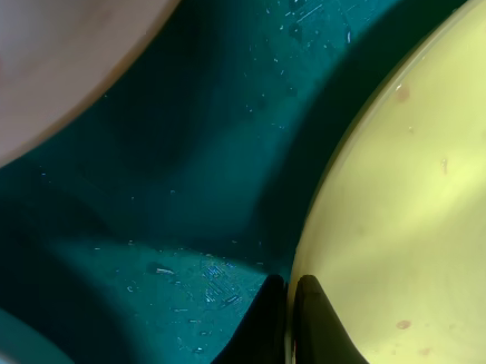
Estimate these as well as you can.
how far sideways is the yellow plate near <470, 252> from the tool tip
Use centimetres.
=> 5.6 cm right.
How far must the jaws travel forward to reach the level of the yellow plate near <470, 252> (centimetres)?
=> Approx. 1.6 cm.
